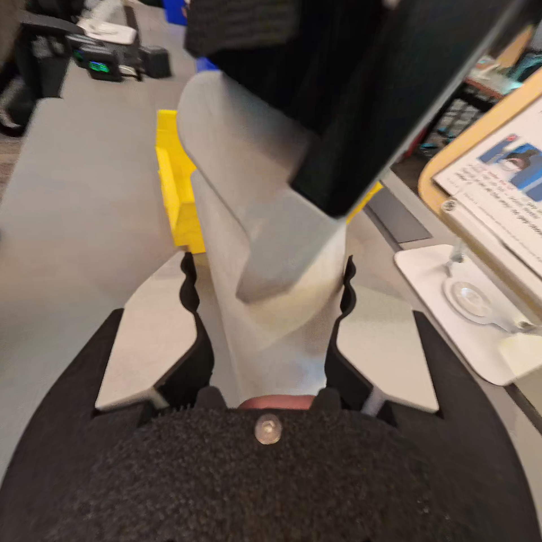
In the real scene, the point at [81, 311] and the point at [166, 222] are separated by 16 cm, point to point.
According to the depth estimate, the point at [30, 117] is 79 cm from the camera.
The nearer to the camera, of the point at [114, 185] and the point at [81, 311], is the point at [81, 311].
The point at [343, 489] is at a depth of 4 cm.
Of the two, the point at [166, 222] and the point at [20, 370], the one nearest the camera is the point at [20, 370].
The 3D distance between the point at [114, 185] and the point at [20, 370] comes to 29 cm.
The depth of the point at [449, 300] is 36 cm.
